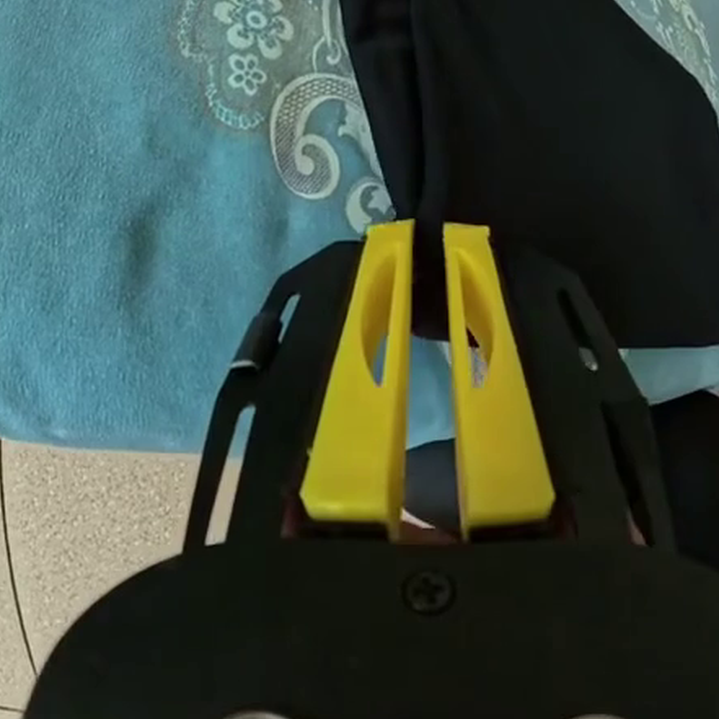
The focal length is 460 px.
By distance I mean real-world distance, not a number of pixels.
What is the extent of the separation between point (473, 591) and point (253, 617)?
2.8 centimetres

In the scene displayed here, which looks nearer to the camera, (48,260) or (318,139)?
(48,260)

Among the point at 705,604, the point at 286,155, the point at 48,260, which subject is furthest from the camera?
the point at 286,155

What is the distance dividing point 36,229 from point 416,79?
0.647 ft

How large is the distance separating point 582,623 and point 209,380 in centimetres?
16.7

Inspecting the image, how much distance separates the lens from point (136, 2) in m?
0.145

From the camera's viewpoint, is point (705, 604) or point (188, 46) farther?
point (188, 46)

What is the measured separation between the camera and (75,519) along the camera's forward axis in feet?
2.093

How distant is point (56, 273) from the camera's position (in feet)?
0.498

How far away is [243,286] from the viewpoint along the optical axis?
0.191m

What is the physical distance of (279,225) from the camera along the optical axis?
195 mm

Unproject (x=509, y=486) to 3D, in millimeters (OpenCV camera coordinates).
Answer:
(22, 20, 68)

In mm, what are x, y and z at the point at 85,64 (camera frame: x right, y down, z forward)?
(-117, -109, 142)

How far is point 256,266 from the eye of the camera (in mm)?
192

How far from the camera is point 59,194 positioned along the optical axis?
0.148 meters

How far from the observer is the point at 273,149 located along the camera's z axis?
0.615 feet

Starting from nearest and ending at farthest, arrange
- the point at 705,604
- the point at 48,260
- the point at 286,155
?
the point at 705,604 < the point at 48,260 < the point at 286,155

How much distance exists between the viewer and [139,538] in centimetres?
69.7

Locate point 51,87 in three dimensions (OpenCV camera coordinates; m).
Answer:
(-0.127, -0.096, 0.138)

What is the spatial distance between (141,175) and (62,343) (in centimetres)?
7.2

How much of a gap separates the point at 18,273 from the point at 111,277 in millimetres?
37

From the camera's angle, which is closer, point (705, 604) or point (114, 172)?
point (705, 604)

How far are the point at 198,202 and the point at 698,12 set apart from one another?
88.9 cm
